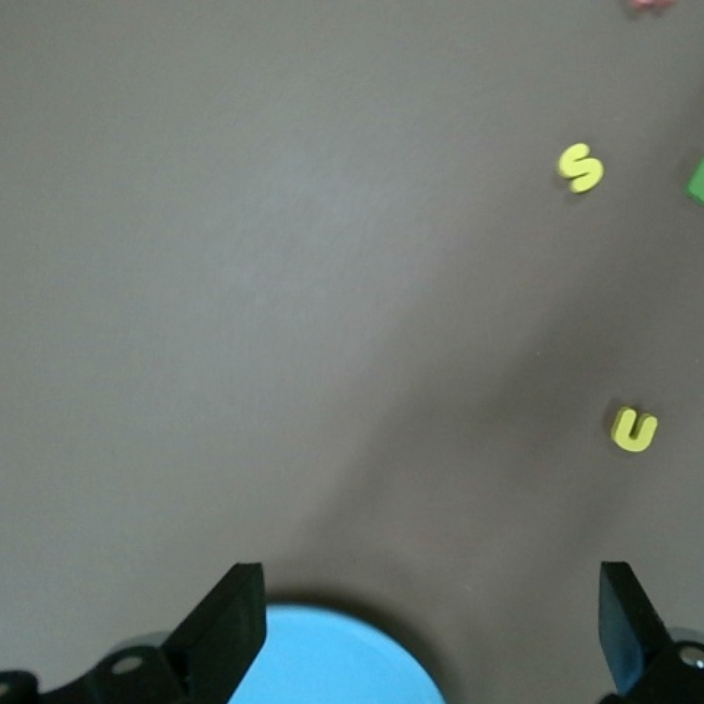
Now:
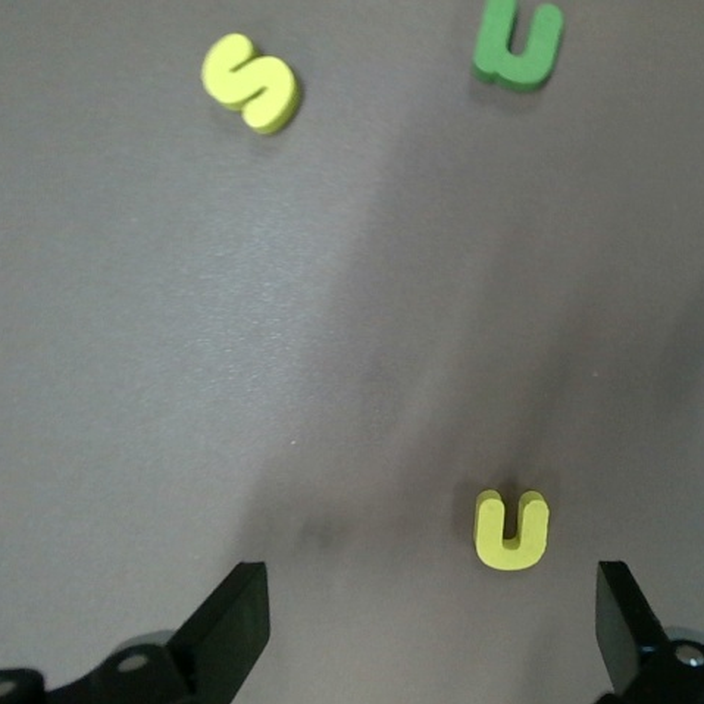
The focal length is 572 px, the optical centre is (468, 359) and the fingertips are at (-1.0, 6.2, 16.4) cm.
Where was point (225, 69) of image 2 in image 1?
[571, 159]
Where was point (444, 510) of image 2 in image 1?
[601, 410]
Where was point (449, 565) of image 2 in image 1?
[589, 445]
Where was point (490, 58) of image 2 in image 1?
[696, 186]
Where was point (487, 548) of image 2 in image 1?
[619, 436]
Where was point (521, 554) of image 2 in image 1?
[636, 443]
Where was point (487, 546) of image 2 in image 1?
[620, 435]
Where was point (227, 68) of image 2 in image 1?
[572, 159]
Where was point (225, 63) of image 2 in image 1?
[573, 156]
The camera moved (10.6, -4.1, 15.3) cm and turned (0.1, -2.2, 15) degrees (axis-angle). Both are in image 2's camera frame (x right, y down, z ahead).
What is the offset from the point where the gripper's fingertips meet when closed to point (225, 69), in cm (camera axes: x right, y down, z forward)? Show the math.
Same point in image 1: (571, 159)
Lens distortion: small
With the camera's turn undone = (571, 159) rotated by (-0.1, 2.2, -15) degrees = (538, 136)
Disparity in x = 538 - 225 = 313 px
Pixels from centre = 538 - 468 = 70 px
Depth = (focal length * move right - pixels from centre * move ahead) / disparity = (572 * 10.6 - 70 * 15.3) / 313 = (6063.2 - 1071) / 313 = 4992.2 / 313 = 15.9 cm
Right of the camera: about -6.9 cm
Down from the camera: about -8.2 cm
From the fingertips = (right, down, depth) - fingertips = (-6.9, -8.2, 15.9) - (-1.0, 6.2, 16.4) = (-5.9, -14.4, -0.5) cm
Would closing now pinch that exact spot? no
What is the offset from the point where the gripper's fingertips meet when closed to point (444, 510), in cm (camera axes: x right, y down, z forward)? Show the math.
Same point in image 1: (601, 410)
Lens distortion: small
With the camera's turn undone = (601, 410) rotated by (-0.1, 2.2, -15) degrees = (633, 372)
Disparity in x = 633 - 444 = 189 px
Pixels from centre = 633 - 468 = 165 px
Depth = (focal length * move right - pixels from centre * move ahead) / disparity = (572 * 10.6 - 165 * 15.3) / 189 = (6063.2 - 2524.5) / 189 = 3538.7 / 189 = 18.7 cm
Right of the camera = (x - centre x) * depth / focal length = (444 - 468) * 18.7 / 572 = -0.8 cm
Down from the camera = (y - centre y) * depth / focal length = (510 - 359) * 18.7 / 572 = 4.9 cm
From the fingertips = (right, down, depth) - fingertips = (-0.8, 4.9, 18.7) - (-1.0, 6.2, 16.4) = (0.2, -1.3, 2.3) cm
Would closing now pinch that exact spot? no
